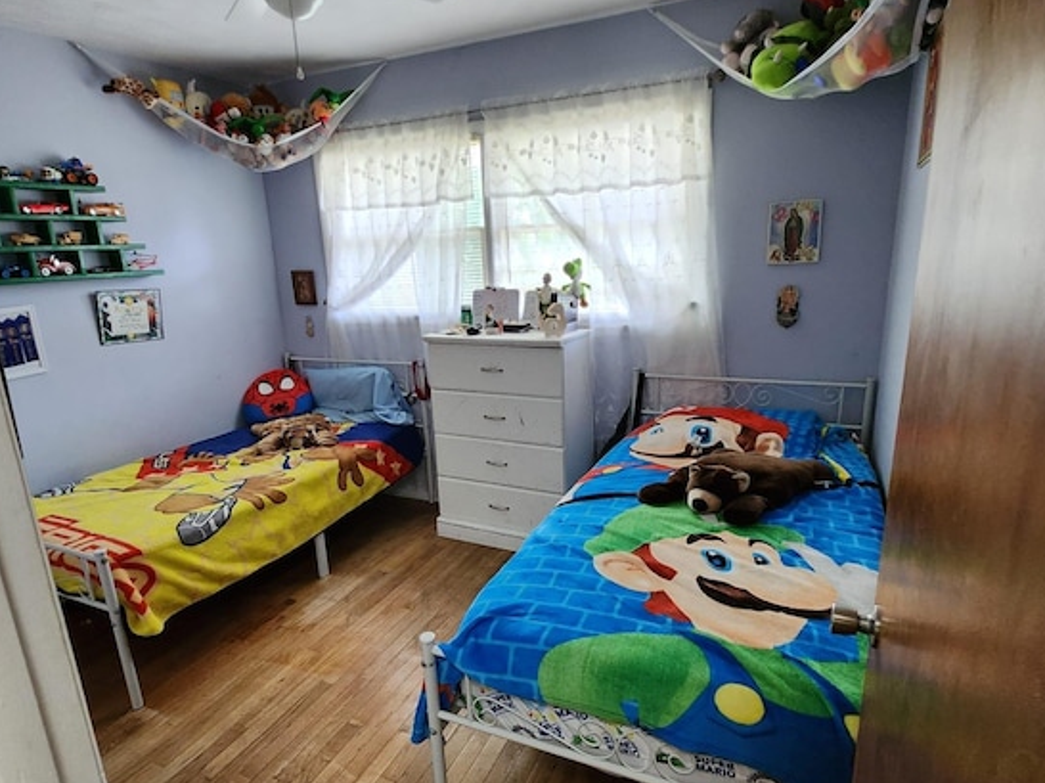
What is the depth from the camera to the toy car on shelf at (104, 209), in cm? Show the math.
Opposite edges: (79, 209), (124, 209)
Real size across the line of sight ≈ 22.2 cm
Apparent size = 124 - 79 = 45 px
Focal length ≈ 630 px
Depth = focal length * real size / apparent size = 630 * 22.2 / 45 = 310.8 cm
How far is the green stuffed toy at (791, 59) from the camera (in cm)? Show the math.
Opposite edges: (752, 83), (817, 24)
Real size across the line of sight ≈ 32.5 cm
Apparent size = sqrt((817 - 752)^2 + (83 - 24)^2) = 88 px
Depth = focal length * real size / apparent size = 630 * 32.5 / 88 = 232.7 cm
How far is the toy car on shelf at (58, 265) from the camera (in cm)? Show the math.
Opposite edges: (35, 266), (75, 265)
Real size across the line of sight ≈ 18.5 cm
Apparent size = sqrt((75 - 35)^2 + (266 - 265)^2) = 40 px
Depth = focal length * real size / apparent size = 630 * 18.5 / 40 = 291.4 cm
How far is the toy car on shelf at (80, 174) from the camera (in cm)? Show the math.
Opposite edges: (57, 169), (98, 174)
Real size across the line of sight ≈ 19.4 cm
Apparent size = sqrt((98 - 57)^2 + (174 - 169)^2) = 41 px
Depth = focal length * real size / apparent size = 630 * 19.4 / 41 = 298.1 cm
